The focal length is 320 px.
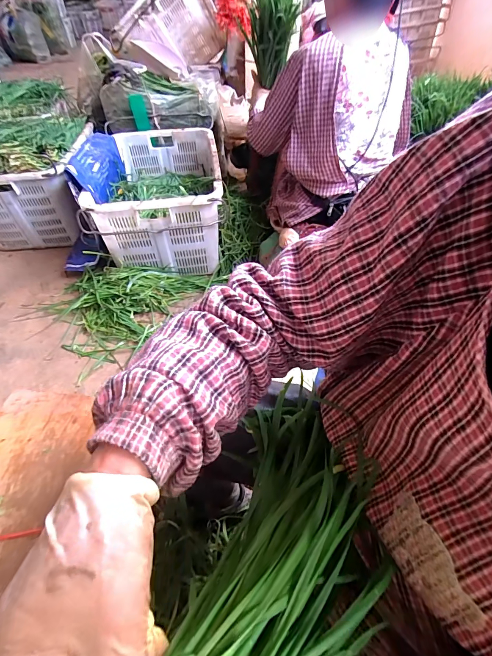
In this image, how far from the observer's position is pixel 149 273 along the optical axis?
3.658 feet

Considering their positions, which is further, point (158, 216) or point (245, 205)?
point (245, 205)

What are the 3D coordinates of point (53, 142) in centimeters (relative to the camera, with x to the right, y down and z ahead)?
(-68.3, -66.1, 113.5)

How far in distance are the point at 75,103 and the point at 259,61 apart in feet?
3.076

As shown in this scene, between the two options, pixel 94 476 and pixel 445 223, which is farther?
pixel 445 223

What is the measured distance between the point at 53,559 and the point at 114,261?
107.0cm

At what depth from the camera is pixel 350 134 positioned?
862mm

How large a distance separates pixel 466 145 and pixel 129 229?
39.03 inches

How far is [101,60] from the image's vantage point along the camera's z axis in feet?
4.632

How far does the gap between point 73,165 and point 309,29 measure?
6.793ft

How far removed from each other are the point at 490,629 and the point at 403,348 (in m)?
0.183

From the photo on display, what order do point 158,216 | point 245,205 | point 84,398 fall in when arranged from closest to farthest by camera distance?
point 84,398
point 158,216
point 245,205

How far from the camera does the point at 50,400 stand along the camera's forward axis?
624mm

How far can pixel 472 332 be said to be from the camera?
7.64 inches

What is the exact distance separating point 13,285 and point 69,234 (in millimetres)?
280

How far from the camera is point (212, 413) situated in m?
0.232

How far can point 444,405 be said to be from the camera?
0.703 feet

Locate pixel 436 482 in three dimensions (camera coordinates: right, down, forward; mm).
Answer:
(151, 122, 258)

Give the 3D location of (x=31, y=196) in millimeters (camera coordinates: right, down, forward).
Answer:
(-743, -456, 1108)

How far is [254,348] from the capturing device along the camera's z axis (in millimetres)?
266

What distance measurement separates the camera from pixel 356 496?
1.061ft

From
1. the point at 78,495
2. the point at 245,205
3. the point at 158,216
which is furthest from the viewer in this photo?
the point at 245,205

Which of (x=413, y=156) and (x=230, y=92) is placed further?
(x=230, y=92)
